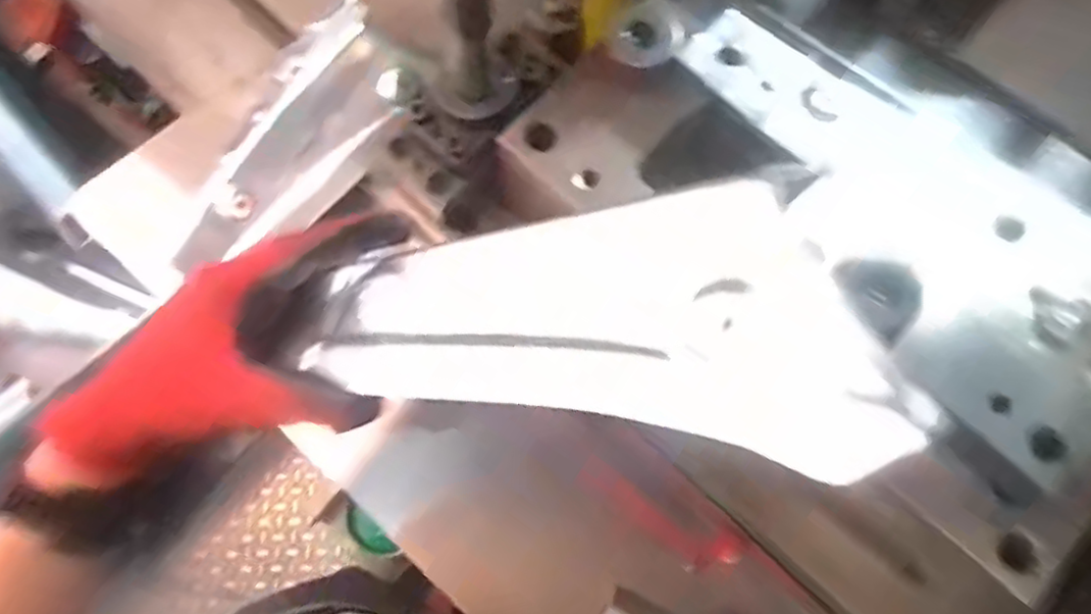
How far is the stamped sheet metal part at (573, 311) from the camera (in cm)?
28.2
